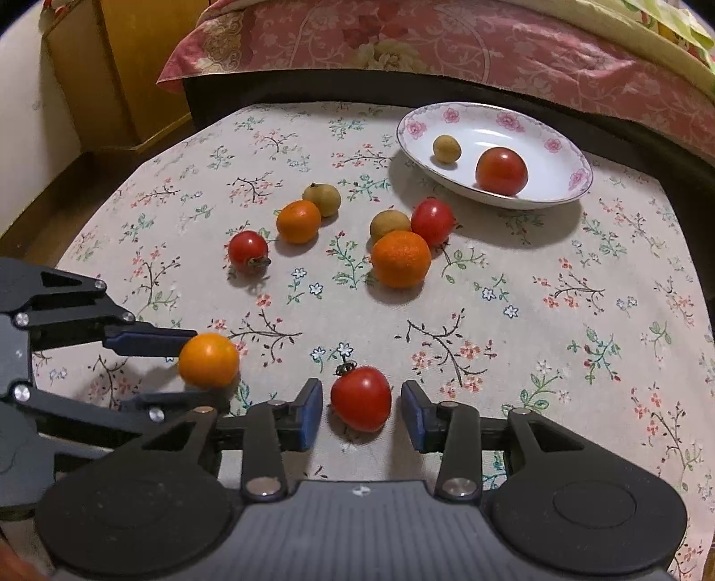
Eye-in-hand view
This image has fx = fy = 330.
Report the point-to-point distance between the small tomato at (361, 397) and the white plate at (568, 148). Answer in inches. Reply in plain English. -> Approximately 11.6 in.
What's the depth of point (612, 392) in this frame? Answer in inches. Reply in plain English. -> 5.9 in or so.
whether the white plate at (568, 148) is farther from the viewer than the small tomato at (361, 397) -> Yes.
